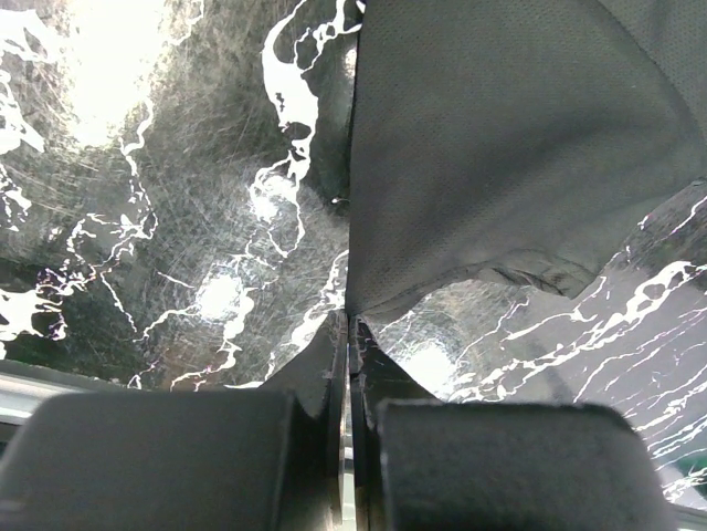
What's the z-distance of the surface at (x=612, y=93) from the camera, in cm? Digits only. 16.3
What's the z-distance of the surface at (x=270, y=282) from the camera, in cm? Digits only. 19.4
What's the z-distance of the surface at (x=464, y=139) from the camera, in cm? Digits only. 16.7
What's the z-distance of the surface at (x=74, y=496) from the camera, in cm? Digits only. 2.9
What's the z-distance of the surface at (x=645, y=18) from the camera, in cm? Digits only. 14.6
